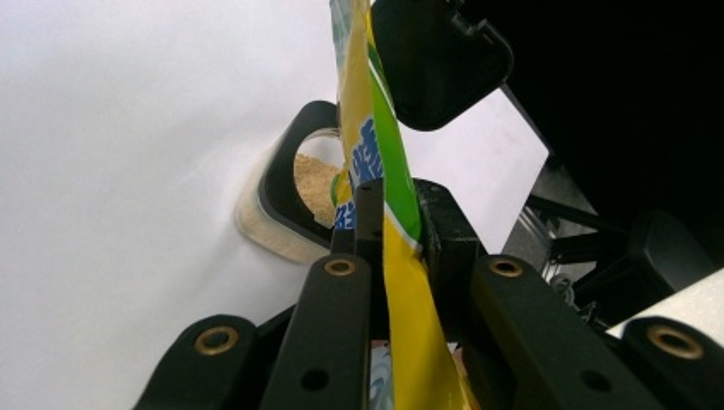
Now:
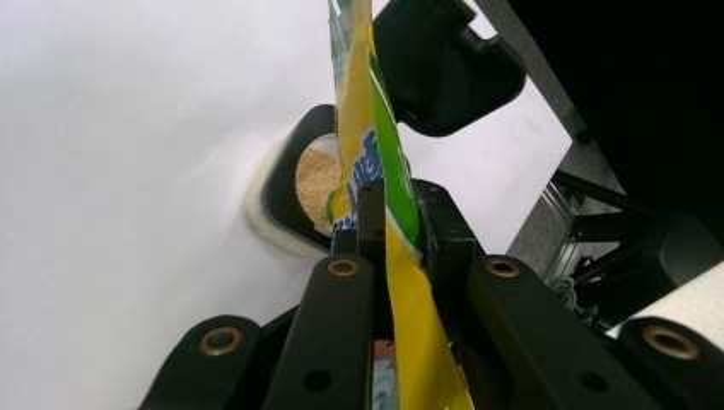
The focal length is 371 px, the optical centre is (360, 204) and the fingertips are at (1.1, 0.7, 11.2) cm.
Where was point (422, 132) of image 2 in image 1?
[414, 127]
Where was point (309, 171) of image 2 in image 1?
[302, 176]
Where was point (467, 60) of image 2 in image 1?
[457, 46]
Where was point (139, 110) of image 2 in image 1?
[128, 116]
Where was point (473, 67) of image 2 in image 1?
[463, 53]
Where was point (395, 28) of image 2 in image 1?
[390, 16]
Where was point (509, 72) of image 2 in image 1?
[497, 57]
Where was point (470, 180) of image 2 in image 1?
[458, 189]
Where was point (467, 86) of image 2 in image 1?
[457, 73]
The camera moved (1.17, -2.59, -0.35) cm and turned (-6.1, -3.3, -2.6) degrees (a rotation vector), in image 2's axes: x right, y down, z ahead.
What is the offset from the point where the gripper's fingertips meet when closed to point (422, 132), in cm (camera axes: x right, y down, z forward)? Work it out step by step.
Same point in image 1: (414, 127)
Lens distortion: small
Corrected for the turn = (414, 127) rotated by (6.1, 3.3, 2.6) degrees = (442, 87)
Shift in y = 87 - 132 = -45 px
Pixels from centre = 87 - 204 = -117 px
Depth = (focal length * move down - pixels from centre * move ahead) / shift = (371 * (-2.59) - (-117) * (-0.35)) / (-45) = (-960.89 - 40.95) / (-45) = -1001.84 / (-45) = 22.3 cm
Right of the camera = (x - centre x) * depth / focal length = (422 - 360) * 22.3 / 371 = 3.7 cm
Down from the camera = (y - centre y) * depth / focal length = (132 - 204) * 22.3 / 371 = -4.3 cm
Offset = (right, down, depth) - fingertips = (3.7, -4.3, 22.3) - (1.1, 0.7, 11.2) = (2.6, -5.0, 11.1) cm
Between the fingers? no
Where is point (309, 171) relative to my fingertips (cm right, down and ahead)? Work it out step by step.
Same point in image 1: (302, 176)
Lens distortion: small
Corrected for the turn = (302, 176) rotated by (6.1, 3.3, 2.6) degrees = (325, 134)
Shift in y = 134 - 171 = -37 px
Pixels from centre = 134 - 204 = -70 px
Depth = (focal length * move down - pixels from centre * move ahead) / shift = (371 * (-2.59) - (-70) * (-0.35)) / (-37) = (-960.89 - 24.5) / (-37) = -985.39 / (-37) = 26.6 cm
Right of the camera = (x - centre x) * depth / focal length = (309 - 360) * 26.6 / 371 = -3.7 cm
Down from the camera = (y - centre y) * depth / focal length = (171 - 204) * 26.6 / 371 = -2.4 cm
Offset = (right, down, depth) - fingertips = (-3.7, -2.4, 26.6) - (1.1, 0.7, 11.2) = (-4.8, -3.1, 15.4) cm
Between the fingers? no
